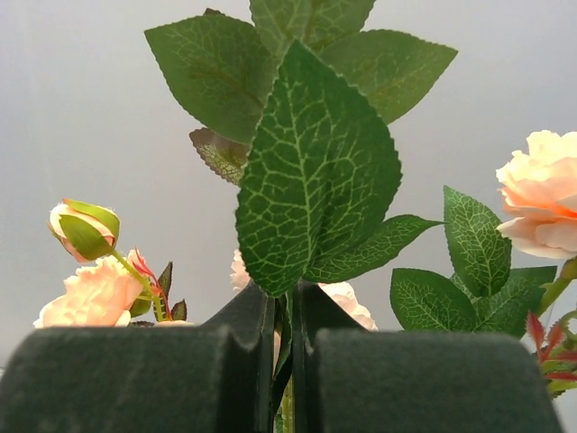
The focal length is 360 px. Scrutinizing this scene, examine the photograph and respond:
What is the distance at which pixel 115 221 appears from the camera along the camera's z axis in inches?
6.97

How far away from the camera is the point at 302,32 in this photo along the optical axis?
0.283ft

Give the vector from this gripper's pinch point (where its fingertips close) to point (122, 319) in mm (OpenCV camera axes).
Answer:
(-82, 30, 27)

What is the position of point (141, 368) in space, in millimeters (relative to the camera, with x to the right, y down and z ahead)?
(-13, 13, 32)

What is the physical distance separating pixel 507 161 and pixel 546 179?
1.421 ft

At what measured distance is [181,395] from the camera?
30mm

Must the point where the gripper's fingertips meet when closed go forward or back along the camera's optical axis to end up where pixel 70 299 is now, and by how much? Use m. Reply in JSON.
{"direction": "forward", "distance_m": 0.027}

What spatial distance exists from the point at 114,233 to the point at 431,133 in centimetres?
44.7

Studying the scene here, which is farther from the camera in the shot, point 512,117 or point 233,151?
point 512,117

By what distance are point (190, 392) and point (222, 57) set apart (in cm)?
8.3

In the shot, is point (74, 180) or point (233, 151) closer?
point (233, 151)

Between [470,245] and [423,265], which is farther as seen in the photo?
[423,265]

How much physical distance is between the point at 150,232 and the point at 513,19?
59.9 centimetres

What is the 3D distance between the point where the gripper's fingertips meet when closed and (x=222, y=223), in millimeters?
433

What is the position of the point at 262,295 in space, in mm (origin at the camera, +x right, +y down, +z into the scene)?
(-7, 21, 100)

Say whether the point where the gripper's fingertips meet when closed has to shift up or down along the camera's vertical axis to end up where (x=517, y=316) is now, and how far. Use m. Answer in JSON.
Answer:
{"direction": "down", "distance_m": 0.023}

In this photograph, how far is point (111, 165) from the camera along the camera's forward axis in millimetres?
564

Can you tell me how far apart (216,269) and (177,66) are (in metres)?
0.523

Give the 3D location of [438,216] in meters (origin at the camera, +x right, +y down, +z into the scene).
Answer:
(0.221, -0.007, 0.520)

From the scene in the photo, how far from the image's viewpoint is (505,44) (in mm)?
448

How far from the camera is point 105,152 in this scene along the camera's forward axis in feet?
1.834

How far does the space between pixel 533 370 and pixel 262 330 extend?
0.053 metres

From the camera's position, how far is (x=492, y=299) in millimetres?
158

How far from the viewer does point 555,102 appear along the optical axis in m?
0.458

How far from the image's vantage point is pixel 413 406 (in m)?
0.029

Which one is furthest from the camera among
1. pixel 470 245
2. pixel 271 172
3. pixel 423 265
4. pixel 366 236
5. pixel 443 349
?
pixel 423 265

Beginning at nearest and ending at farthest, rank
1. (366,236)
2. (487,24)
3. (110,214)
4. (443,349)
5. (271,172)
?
(443,349) < (271,172) < (366,236) < (110,214) < (487,24)
